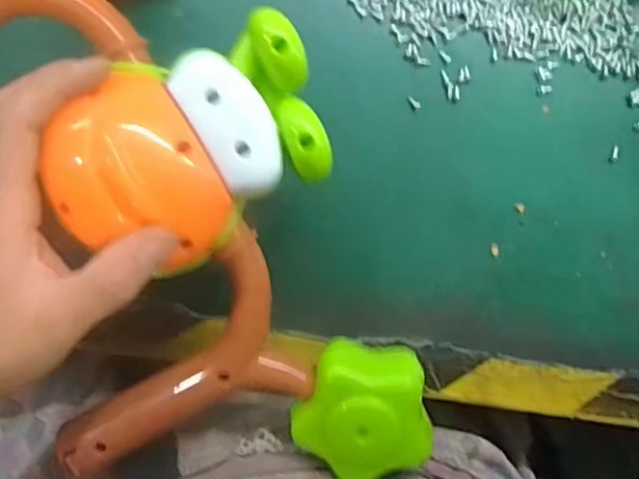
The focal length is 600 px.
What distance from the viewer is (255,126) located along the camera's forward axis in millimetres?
263

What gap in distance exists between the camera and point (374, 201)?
0.35 m

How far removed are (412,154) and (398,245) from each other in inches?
2.13

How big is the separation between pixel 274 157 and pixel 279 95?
0.03 m

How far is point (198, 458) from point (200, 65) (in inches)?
7.62

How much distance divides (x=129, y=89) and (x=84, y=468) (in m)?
0.18

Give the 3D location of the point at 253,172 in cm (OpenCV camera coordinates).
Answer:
(-2.9, -3.1, 26.5)

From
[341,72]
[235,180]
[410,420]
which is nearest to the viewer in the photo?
[235,180]

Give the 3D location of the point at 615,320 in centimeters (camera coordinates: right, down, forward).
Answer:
(17.5, 4.6, 35.4)

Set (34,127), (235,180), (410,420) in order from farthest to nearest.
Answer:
(410,420) → (235,180) → (34,127)

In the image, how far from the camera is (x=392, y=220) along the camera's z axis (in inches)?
13.72

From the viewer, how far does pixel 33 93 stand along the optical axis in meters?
0.23

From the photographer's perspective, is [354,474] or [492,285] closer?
[354,474]

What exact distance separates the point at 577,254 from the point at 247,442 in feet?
0.71

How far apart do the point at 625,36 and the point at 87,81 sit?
0.32m

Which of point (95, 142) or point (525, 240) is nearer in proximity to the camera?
point (95, 142)

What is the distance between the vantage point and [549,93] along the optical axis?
1.164ft

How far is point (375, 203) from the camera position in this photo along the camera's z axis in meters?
0.35

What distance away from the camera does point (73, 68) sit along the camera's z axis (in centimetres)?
24.0

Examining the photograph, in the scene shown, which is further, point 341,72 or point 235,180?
point 341,72

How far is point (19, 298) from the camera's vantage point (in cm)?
24.4

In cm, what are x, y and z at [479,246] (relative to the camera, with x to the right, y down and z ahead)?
(9.5, 0.3, 35.2)

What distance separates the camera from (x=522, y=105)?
0.35m
